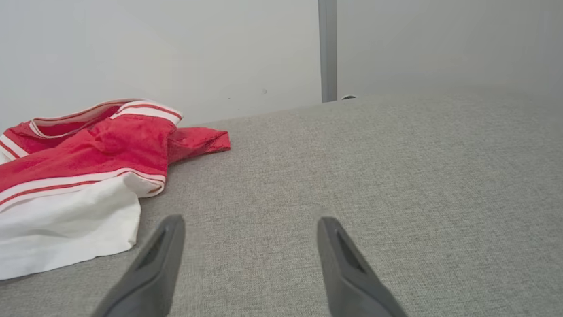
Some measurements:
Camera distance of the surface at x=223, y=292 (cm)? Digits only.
18.1
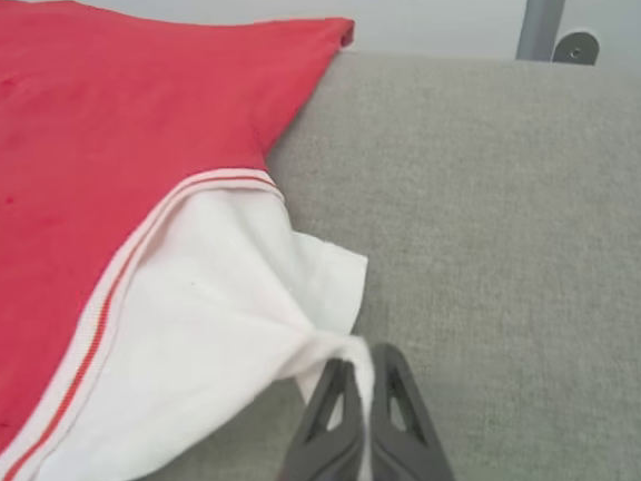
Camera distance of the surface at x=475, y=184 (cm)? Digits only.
25.6
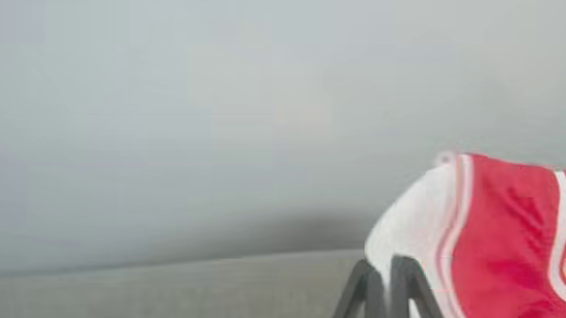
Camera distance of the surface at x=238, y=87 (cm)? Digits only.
36.1
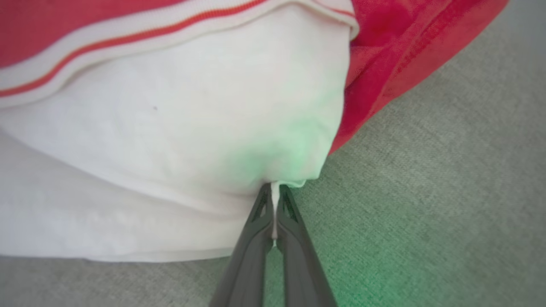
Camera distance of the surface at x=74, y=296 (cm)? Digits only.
9.1
